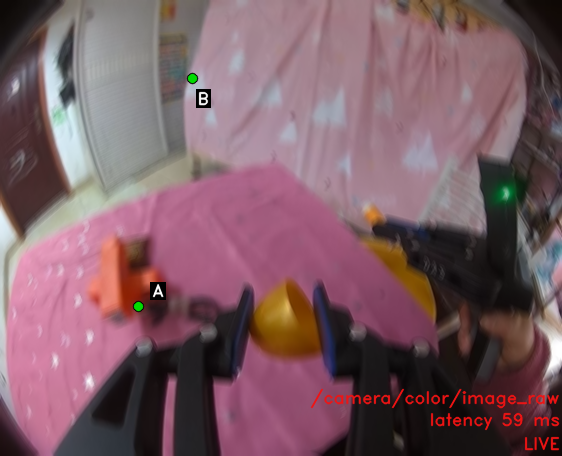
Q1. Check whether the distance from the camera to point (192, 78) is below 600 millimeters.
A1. no

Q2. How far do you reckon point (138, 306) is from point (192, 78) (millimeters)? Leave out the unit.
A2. 1625

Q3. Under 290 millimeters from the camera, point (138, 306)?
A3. yes

